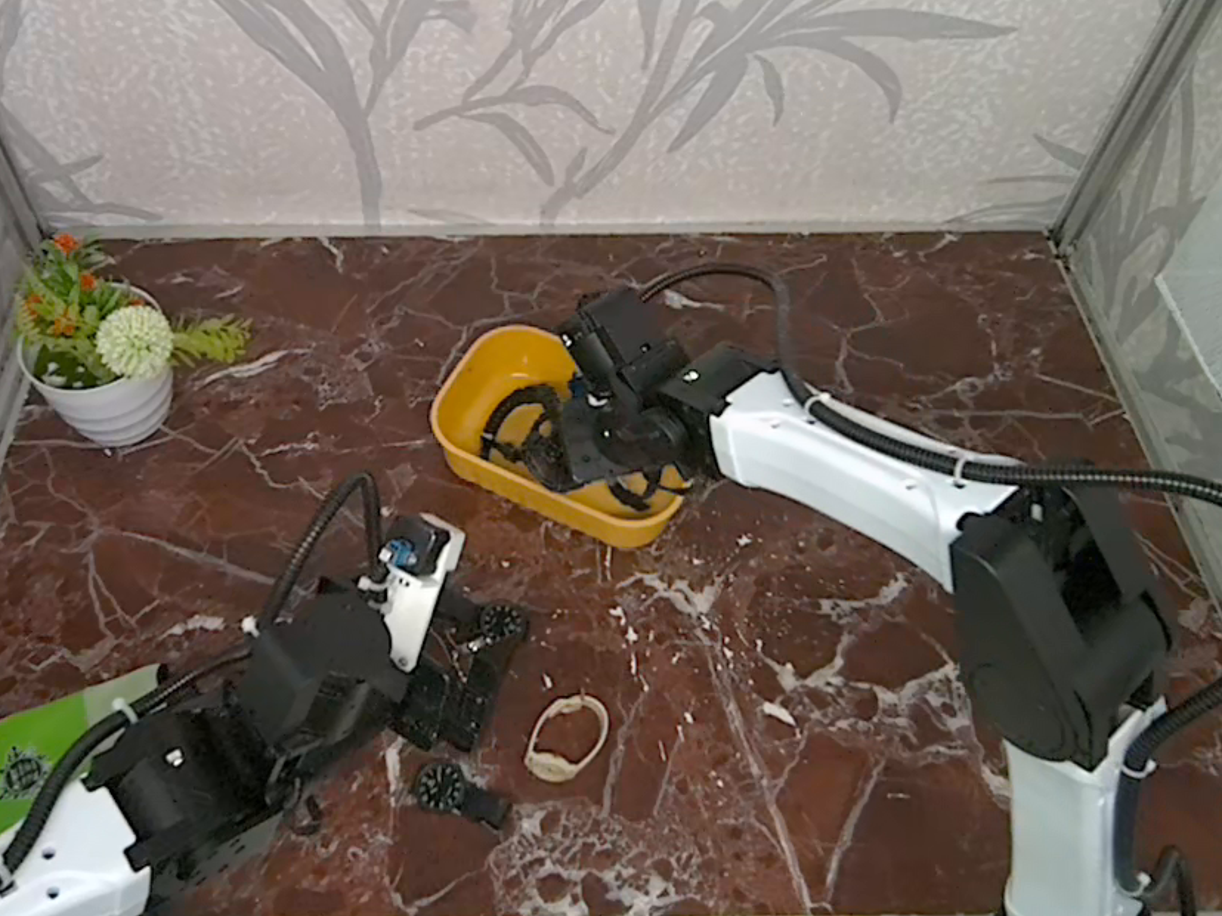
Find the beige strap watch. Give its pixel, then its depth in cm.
(553, 767), 83.9 cm
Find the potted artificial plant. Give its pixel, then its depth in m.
(99, 353), 0.940 m
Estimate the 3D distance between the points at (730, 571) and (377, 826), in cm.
36.7
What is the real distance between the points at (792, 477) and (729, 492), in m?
0.40
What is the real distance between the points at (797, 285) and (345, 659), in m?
0.77
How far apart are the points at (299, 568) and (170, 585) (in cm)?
45.5
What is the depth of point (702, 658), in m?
0.92
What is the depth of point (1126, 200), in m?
1.18
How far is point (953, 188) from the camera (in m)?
1.24
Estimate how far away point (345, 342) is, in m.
1.14
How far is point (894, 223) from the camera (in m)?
1.27
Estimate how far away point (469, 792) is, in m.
0.84
